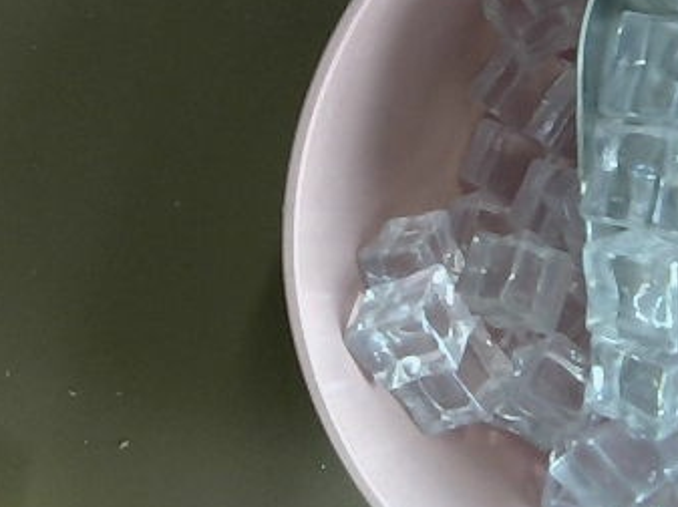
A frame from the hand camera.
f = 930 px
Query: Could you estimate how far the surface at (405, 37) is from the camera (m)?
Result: 0.229 metres
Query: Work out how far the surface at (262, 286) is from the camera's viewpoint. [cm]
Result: 31.3 centimetres
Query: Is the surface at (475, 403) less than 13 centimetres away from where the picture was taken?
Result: no
